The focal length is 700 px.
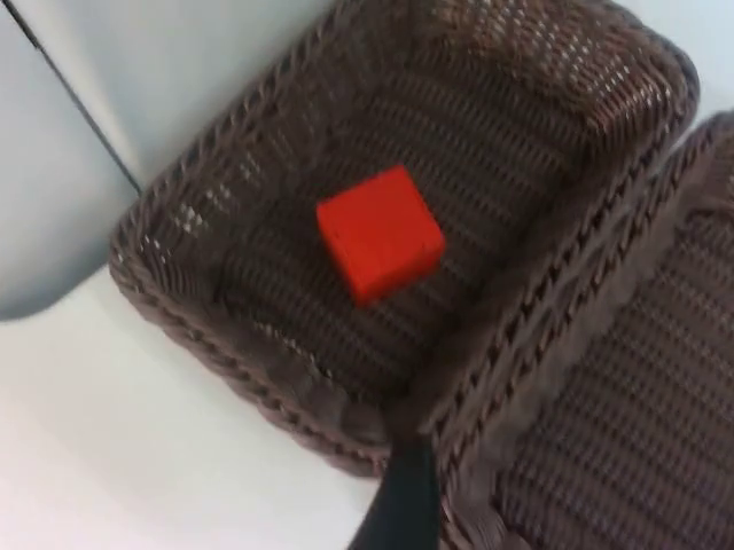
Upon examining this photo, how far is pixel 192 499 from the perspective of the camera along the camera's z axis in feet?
1.252

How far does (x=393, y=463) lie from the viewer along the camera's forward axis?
0.103m

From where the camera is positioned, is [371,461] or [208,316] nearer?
[371,461]

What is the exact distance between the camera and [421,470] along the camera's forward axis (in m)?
0.100

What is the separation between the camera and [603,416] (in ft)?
1.265

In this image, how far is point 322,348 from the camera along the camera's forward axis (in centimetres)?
39.1

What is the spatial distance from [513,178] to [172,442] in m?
0.248

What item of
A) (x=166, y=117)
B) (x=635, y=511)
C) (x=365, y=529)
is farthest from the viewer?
(x=166, y=117)

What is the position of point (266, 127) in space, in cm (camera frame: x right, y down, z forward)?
(-5.7, -8.6, 38.1)

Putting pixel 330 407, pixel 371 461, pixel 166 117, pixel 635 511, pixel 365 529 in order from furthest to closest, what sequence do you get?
pixel 166 117 > pixel 635 511 > pixel 330 407 > pixel 371 461 > pixel 365 529

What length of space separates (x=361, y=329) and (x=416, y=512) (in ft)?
1.002

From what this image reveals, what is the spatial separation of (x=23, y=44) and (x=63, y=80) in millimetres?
32

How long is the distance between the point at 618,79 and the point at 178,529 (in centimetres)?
34.9

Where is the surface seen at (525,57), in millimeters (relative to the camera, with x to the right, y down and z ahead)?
(94, -140, 430)

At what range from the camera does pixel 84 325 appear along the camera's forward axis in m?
0.408

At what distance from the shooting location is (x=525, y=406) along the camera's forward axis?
35.6 cm

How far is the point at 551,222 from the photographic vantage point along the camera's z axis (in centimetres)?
39.1

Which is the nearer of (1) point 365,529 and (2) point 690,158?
(1) point 365,529

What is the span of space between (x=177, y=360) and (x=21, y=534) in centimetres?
11.9

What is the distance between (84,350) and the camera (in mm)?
404

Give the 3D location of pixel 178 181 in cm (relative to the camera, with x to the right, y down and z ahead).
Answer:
(-9.7, -5.4, 35.6)

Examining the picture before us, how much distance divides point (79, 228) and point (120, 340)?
0.244ft

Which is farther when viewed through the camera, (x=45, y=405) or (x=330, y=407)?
(x=45, y=405)
